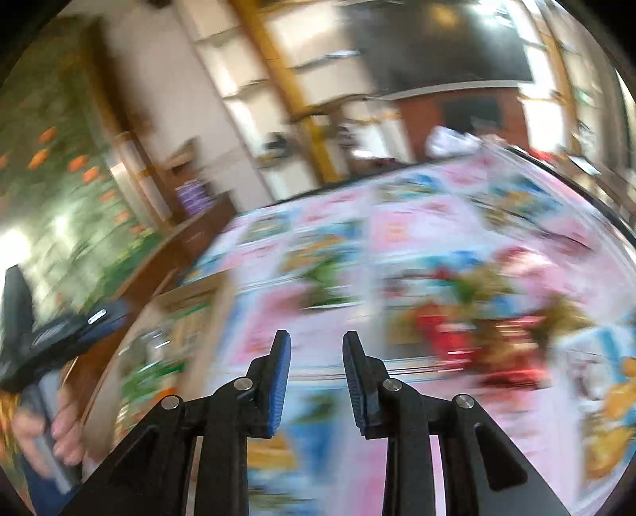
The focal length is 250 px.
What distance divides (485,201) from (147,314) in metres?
0.585

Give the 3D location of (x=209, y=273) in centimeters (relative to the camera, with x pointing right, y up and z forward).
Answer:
(-20.7, 0.1, 45.4)

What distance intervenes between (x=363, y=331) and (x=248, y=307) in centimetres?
16.5

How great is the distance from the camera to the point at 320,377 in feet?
0.617

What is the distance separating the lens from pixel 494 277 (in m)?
0.164

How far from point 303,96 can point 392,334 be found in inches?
58.02

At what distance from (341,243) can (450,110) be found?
1.496m

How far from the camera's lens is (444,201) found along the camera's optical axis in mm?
325

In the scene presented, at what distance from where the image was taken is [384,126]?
1262 millimetres

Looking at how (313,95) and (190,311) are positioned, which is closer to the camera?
(190,311)

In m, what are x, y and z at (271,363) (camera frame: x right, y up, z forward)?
(-0.016, -0.035, 0.089)

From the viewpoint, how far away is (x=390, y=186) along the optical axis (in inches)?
17.57

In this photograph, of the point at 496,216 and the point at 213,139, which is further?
the point at 213,139

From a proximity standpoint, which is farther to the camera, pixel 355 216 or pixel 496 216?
pixel 355 216

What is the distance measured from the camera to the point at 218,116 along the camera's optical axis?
132.4 centimetres

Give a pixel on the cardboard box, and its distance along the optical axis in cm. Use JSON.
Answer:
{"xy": [191, 290], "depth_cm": 35.9}

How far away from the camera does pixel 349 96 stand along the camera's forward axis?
2.738ft

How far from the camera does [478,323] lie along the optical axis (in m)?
0.146
